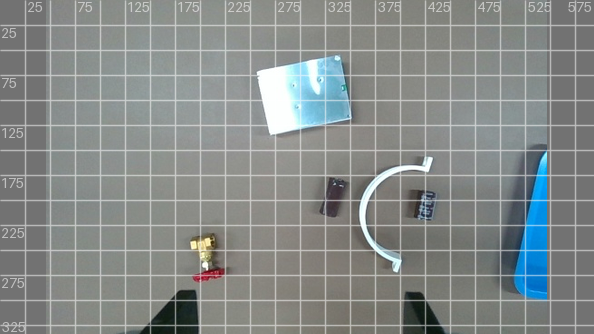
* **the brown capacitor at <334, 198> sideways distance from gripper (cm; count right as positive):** 3
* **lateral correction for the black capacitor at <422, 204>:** right
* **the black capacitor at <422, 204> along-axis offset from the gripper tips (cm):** 41
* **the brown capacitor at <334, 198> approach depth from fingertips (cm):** 41
